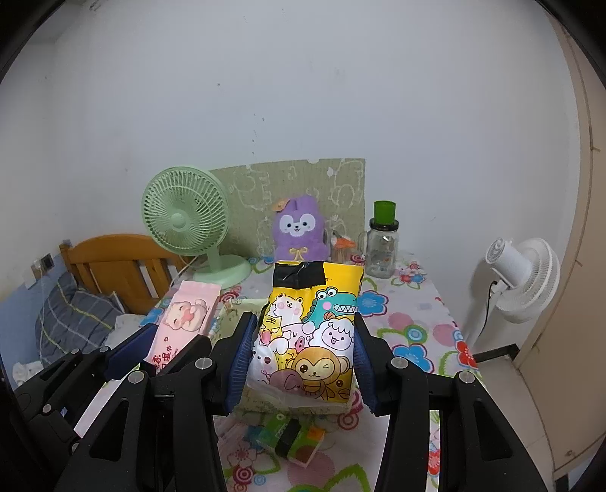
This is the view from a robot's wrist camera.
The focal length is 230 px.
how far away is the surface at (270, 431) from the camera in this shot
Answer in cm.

23.1 cm

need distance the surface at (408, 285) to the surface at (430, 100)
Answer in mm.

516 mm

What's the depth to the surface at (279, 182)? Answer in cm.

62.0 cm

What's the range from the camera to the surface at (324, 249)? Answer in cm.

58.5 cm

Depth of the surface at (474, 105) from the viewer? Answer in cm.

43.2 cm

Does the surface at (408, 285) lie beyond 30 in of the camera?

nope

